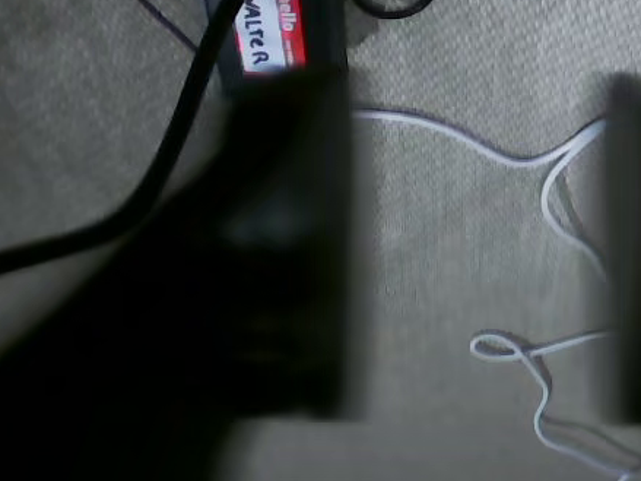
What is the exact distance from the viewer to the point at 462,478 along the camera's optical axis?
3.559 feet

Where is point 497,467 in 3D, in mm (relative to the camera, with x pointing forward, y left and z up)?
(1052, -237, -300)

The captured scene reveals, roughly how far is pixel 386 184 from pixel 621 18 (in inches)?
10.36

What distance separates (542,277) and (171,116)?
39.0 cm

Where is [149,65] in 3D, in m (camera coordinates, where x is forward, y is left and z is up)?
(0.705, 0.138, 0.148)

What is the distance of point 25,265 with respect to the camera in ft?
2.979

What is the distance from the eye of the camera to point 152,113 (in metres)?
0.741

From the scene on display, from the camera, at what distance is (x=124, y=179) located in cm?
80.1

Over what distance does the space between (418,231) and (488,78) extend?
18.5 cm

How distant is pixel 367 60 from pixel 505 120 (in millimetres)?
131

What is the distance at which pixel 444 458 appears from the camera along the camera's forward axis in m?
1.055

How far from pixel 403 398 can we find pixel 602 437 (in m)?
0.261

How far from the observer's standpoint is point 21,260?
0.905m

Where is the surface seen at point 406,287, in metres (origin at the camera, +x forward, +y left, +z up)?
(0.841, -0.094, -0.049)

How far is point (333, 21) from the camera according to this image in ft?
1.860

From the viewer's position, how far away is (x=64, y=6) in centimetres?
67.6

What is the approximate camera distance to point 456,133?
2.281 feet
